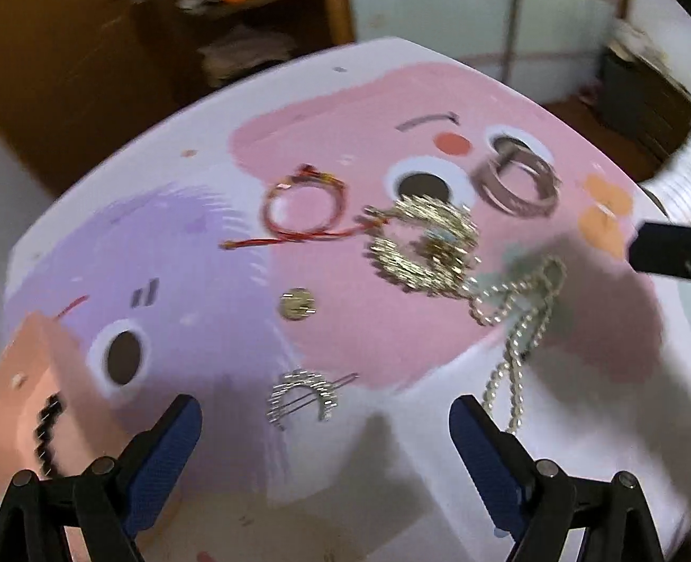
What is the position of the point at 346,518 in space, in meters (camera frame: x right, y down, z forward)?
(0.003, 0.115, 0.129)

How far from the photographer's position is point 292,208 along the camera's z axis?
22.9 cm

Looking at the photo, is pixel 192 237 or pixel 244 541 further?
pixel 192 237

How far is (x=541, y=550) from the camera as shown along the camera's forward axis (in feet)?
0.127

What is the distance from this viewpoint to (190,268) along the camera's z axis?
212mm

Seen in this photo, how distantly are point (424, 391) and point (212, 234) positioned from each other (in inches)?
7.03

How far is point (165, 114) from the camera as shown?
1188mm

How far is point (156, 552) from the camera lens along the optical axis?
0.381ft

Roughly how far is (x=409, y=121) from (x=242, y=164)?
0.156 metres

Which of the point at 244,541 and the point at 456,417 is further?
the point at 244,541

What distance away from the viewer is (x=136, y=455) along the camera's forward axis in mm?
64

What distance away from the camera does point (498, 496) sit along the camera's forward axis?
0.218 ft

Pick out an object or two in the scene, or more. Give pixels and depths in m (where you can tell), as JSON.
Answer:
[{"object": "small gold coin charm", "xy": [298, 304], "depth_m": 0.190}, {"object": "red cord bracelet", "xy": [305, 208]}, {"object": "gold ornate brooch", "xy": [421, 248], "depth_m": 0.201}, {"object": "silver comb-shaped hair clip", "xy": [305, 399], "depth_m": 0.162}, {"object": "pearl necklace", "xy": [519, 322]}]

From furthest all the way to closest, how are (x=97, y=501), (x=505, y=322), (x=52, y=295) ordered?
(x=52, y=295)
(x=505, y=322)
(x=97, y=501)

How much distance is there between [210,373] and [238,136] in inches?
9.02

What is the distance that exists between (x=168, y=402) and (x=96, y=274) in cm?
14.8

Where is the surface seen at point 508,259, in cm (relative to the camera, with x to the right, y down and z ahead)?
(10.6, -1.6, 19.3)

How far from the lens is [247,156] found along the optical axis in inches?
10.54
